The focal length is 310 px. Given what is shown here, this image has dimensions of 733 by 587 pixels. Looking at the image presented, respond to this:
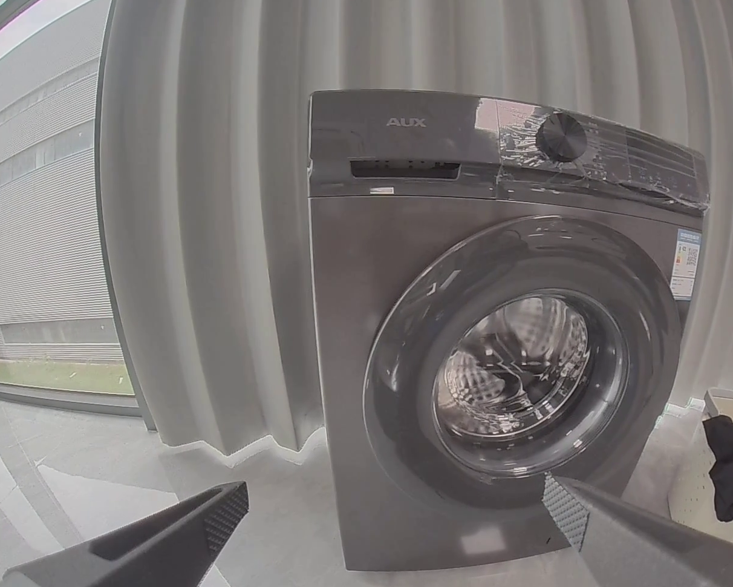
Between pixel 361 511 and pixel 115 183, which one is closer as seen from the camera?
pixel 361 511

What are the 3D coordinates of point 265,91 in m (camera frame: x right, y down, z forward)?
(-0.242, -0.482, 0.670)

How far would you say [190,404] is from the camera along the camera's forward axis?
0.897m

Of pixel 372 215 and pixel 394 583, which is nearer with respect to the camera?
pixel 372 215

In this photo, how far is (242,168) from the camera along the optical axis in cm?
73.4

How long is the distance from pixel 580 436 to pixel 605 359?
134 millimetres

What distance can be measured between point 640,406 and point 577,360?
13.0 centimetres

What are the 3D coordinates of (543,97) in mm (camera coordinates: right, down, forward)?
(476, -560, 723)

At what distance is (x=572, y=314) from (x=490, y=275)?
0.215 metres

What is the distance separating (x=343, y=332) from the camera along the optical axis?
1.270 feet

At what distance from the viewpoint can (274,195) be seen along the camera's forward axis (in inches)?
29.29

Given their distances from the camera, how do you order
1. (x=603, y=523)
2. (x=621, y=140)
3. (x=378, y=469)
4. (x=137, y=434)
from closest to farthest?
(x=603, y=523) → (x=621, y=140) → (x=378, y=469) → (x=137, y=434)

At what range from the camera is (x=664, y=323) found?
327mm

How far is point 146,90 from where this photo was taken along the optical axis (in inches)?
26.99

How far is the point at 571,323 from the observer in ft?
1.459

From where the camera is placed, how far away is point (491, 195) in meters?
0.337

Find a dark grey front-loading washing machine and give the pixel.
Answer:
[499,321]

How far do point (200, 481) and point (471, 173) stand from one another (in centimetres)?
101.9
